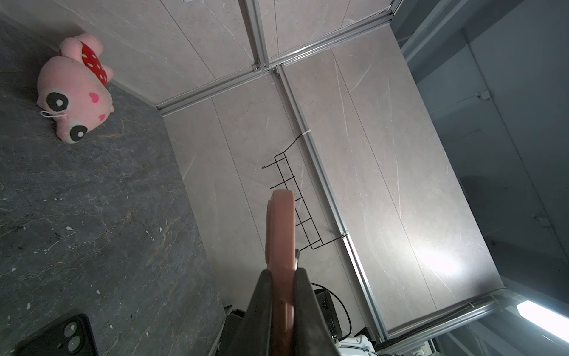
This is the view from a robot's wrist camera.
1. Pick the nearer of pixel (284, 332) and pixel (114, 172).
Pixel (284, 332).
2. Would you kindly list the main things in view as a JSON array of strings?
["plush toy", "phone", "wire rack", "gripper", "dark marbled surface", "tiled wall panels", "bright light"]
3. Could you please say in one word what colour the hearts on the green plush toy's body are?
Pink; the toy itself is pink too, not green.
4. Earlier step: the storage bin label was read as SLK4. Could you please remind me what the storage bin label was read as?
It was SLK4.
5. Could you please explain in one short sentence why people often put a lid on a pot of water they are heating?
A lid keeps the heat in, so the water boils sooner.
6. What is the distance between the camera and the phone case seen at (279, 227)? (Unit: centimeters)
Approximately 9 cm.
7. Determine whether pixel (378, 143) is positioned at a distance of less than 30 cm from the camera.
No.
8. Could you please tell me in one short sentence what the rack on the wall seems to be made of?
It seems to be made of thin dark metal wire.
